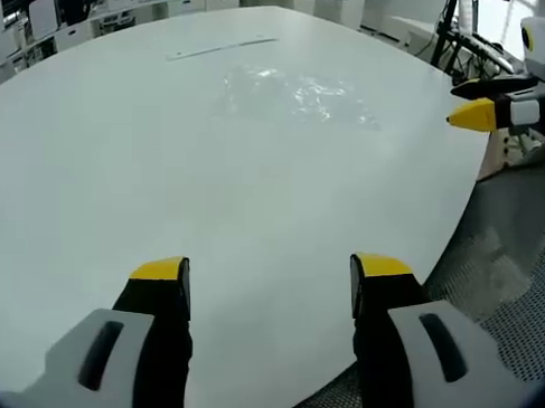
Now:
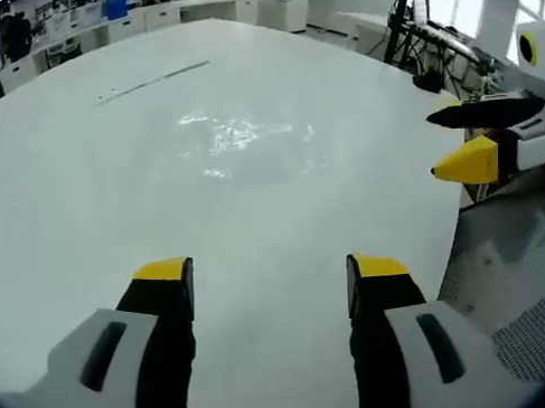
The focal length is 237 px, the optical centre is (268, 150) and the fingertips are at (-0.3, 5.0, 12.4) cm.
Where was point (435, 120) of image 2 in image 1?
[457, 93]
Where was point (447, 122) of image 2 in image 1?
[465, 94]
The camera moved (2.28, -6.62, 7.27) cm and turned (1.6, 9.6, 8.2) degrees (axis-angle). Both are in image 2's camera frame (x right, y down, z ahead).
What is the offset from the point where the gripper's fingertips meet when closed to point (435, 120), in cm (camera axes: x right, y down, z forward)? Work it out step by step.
Match in image 1: (457, 93)
Lens distortion: too large to triangulate
Estimated depth ≈ 20.7 cm
Right of the camera ≈ 18.2 cm
Down from the camera ≈ -3.3 cm
Offset = (right, down, depth) - fingertips = (18.2, -3.3, 20.7) - (-0.3, 5.0, 12.4) = (18.5, -8.3, 8.3) cm
Is that point where the fingertips would close? no
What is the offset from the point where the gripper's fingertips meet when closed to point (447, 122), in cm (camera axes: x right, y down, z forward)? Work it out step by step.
Match in image 1: (465, 94)
Lens distortion: too large to triangulate
Estimated depth ≈ 19.5 cm
Right of the camera ≈ 18.9 cm
Down from the camera ≈ -3.0 cm
Offset = (right, down, depth) - fingertips = (18.9, -3.0, 19.5) - (-0.3, 5.0, 12.4) = (19.2, -8.0, 7.1) cm
Is that point where the fingertips would close? no
